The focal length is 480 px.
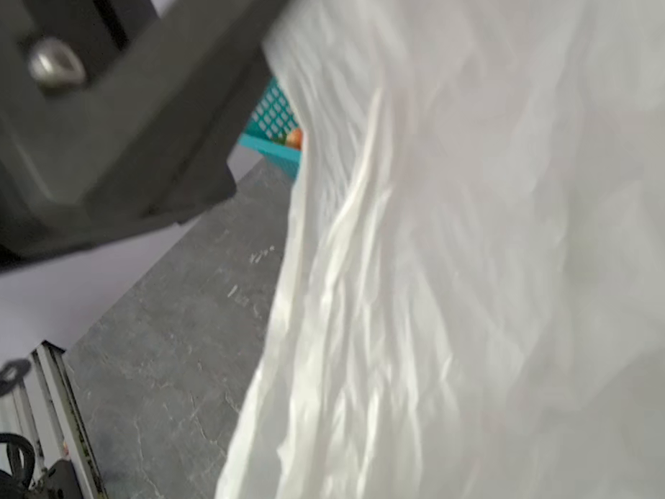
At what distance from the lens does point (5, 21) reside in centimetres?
8.5

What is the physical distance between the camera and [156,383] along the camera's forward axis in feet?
1.94

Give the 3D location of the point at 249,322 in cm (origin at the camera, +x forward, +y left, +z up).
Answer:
(57.6, 9.2, -8.1)

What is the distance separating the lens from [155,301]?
26.82 inches

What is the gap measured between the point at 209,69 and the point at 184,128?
0.036 ft

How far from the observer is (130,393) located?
0.60m

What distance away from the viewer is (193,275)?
2.218 ft

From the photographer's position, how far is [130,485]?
0.52 metres

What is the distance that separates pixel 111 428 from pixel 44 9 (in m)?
0.58

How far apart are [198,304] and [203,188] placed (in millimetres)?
555

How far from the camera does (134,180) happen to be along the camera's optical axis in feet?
0.30

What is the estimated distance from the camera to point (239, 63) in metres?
0.09

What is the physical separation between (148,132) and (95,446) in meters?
0.59

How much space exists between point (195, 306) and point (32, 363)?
10.56 inches

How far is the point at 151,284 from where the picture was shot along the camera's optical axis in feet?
2.33

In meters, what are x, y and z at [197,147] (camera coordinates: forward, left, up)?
(0.098, 0.024, 0.017)

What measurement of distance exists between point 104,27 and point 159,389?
1.782ft

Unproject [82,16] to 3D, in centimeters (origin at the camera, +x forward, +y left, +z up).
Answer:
(9.6, 4.3, 3.8)
